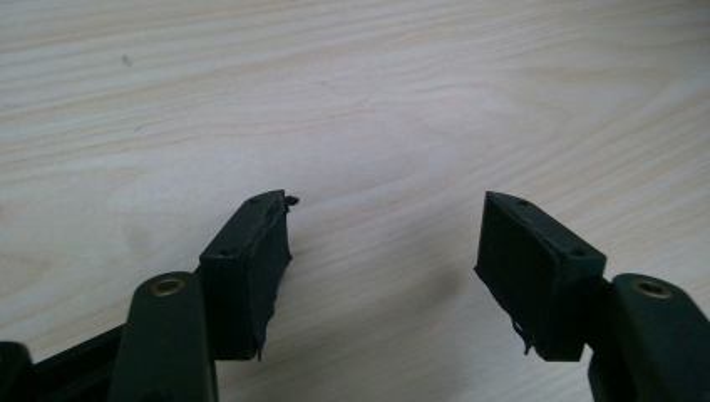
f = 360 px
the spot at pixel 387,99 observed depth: 0.135 m
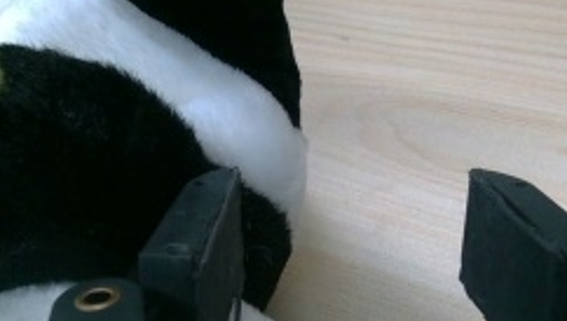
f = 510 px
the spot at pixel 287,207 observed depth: 0.130 m
